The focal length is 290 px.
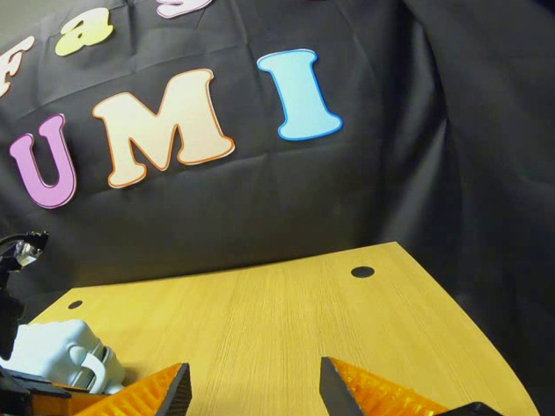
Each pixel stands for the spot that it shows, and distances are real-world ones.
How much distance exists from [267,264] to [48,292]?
0.836 meters

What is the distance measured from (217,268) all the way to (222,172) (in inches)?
12.41

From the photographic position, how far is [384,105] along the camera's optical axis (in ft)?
2.449

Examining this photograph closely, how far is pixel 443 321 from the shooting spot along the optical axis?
0.398m

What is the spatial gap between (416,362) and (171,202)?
70.7 cm

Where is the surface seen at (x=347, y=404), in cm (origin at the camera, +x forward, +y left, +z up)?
(9.1, -3.4, -9.4)

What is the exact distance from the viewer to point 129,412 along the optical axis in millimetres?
73

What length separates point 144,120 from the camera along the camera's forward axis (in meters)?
0.684

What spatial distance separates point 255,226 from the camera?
77.1 cm

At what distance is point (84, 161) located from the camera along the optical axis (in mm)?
677

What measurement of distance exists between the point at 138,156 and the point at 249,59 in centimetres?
43.9

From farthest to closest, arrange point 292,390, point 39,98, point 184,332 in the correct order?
point 39,98
point 184,332
point 292,390

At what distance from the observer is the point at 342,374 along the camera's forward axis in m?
0.117

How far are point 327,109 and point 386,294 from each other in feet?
1.824

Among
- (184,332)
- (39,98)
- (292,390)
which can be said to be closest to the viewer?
(292,390)

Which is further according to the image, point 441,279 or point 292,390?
point 441,279

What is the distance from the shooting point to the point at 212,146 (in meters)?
0.722

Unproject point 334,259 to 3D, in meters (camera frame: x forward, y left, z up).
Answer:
(0.743, -0.158, -0.156)

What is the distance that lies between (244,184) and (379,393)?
0.687m

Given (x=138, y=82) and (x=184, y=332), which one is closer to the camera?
(x=184, y=332)

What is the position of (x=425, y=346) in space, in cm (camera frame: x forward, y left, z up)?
(35.1, -24.4, -23.5)

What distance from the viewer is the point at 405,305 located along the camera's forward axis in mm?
474
